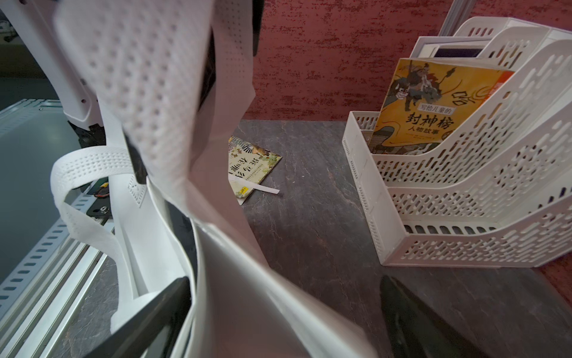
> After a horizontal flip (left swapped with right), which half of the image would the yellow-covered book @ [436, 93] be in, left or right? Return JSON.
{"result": "left"}
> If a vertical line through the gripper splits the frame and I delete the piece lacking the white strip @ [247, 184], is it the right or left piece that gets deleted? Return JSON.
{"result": "right"}
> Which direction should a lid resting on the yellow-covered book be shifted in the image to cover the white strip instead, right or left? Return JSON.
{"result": "left"}
